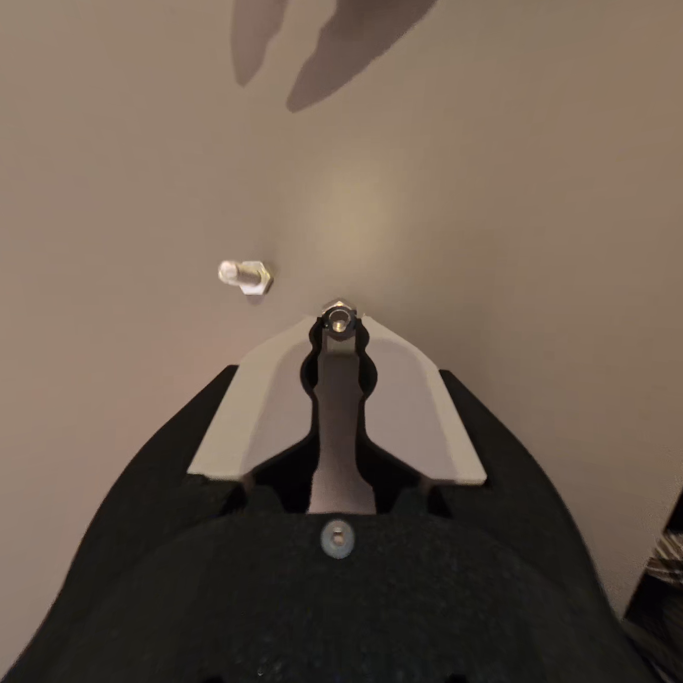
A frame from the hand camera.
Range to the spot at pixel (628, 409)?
~6.3 in
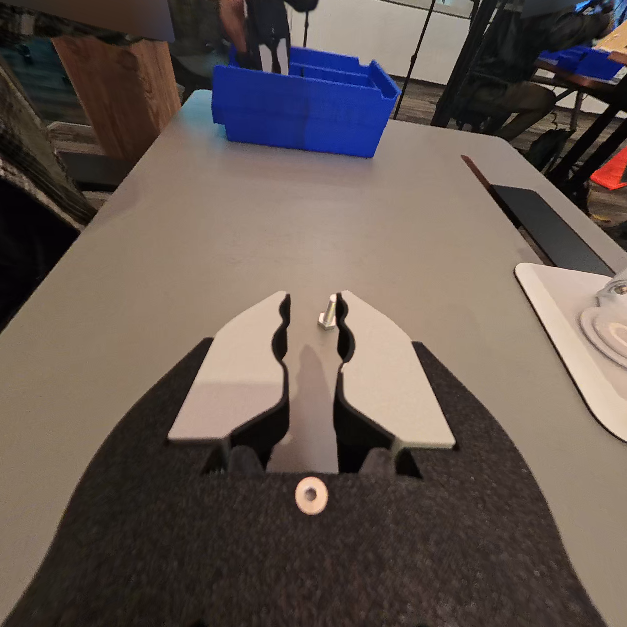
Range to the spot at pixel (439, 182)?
~18.9 in
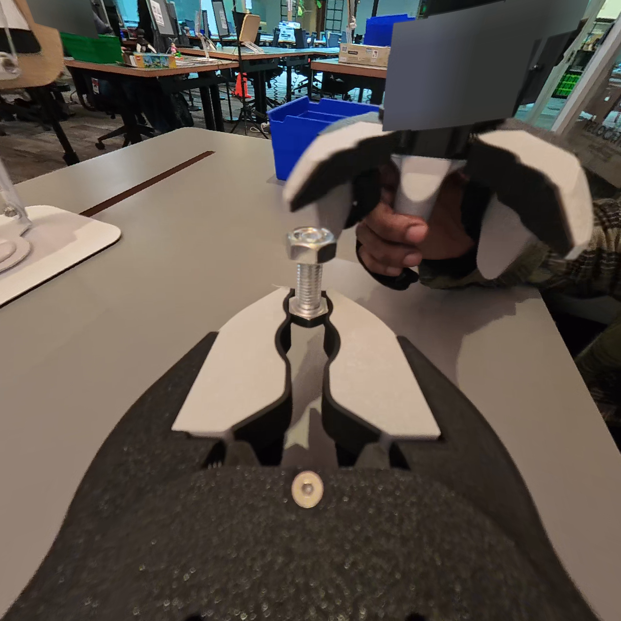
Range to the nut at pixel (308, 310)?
~4.3 in
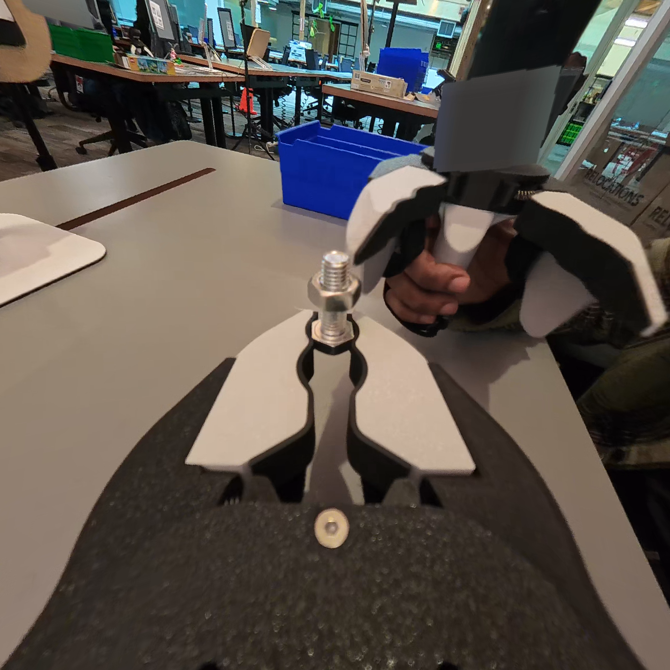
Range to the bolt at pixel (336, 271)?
~3.5 in
